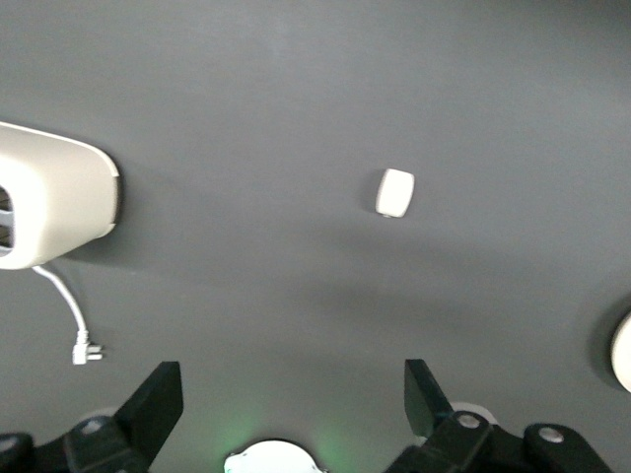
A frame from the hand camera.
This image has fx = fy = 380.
**Question:** my fingertips and the bun: how far apart in centimetres?
**Answer:** approximately 39.1 centimetres

